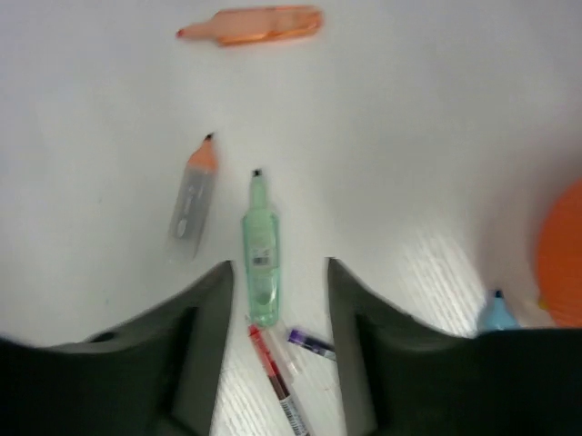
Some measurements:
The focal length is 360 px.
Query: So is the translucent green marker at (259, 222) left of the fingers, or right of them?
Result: Left.
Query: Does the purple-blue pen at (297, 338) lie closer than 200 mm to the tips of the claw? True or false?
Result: True.
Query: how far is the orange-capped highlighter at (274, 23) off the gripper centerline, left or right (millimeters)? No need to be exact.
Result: 8 mm to the left.
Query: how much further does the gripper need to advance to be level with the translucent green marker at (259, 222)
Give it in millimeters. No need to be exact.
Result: 92 mm.
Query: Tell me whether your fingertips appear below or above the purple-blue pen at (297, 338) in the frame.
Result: Above.
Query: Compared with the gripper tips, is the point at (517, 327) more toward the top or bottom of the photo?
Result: Bottom.
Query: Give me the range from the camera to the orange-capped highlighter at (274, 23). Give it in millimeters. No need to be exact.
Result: 277 mm.
